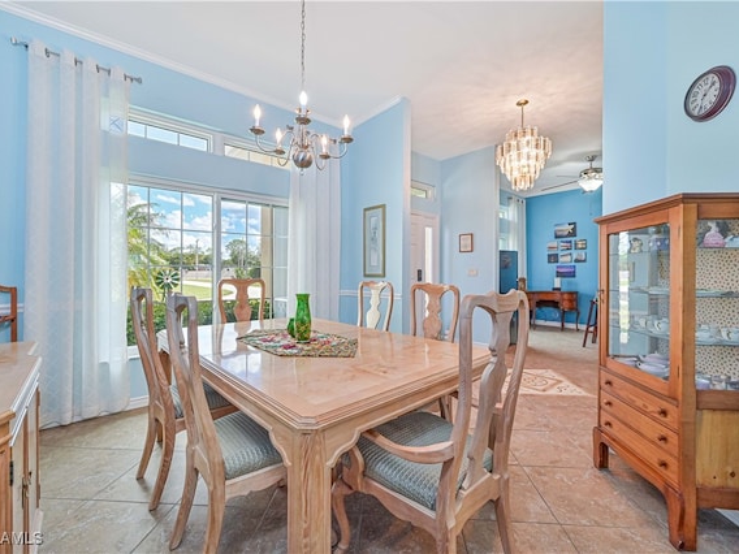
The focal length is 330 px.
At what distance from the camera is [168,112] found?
9.88 feet

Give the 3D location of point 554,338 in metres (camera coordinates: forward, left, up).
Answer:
(5.88, -3.35, -1.12)

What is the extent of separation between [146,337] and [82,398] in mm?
1673

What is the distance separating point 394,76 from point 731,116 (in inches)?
100

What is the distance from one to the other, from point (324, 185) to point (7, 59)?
264 cm

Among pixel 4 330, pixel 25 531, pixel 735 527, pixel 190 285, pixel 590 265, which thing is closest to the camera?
pixel 25 531

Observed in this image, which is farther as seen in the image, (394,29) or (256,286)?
(256,286)

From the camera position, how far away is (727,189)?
5.26 feet

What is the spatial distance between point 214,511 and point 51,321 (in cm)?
226

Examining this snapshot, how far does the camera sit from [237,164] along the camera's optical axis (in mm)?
3433

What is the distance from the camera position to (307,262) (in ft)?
12.5

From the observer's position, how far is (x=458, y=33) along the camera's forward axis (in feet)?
8.67

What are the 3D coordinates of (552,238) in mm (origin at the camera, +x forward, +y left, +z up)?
(7199, -4044, 851)

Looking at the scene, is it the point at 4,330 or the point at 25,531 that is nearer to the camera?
the point at 25,531

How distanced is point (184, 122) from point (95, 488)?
3.00 meters

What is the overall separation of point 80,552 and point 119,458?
79 centimetres

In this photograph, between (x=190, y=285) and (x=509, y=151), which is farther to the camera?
(x=509, y=151)

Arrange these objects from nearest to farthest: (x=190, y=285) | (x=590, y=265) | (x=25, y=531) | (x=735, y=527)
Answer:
(x=25, y=531)
(x=735, y=527)
(x=190, y=285)
(x=590, y=265)

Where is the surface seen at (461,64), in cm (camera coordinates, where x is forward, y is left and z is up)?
(304, -86, 199)

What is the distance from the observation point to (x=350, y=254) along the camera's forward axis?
14.3 feet

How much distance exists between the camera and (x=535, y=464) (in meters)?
2.00

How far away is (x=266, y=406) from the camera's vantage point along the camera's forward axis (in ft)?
3.46

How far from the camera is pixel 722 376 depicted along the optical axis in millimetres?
1562
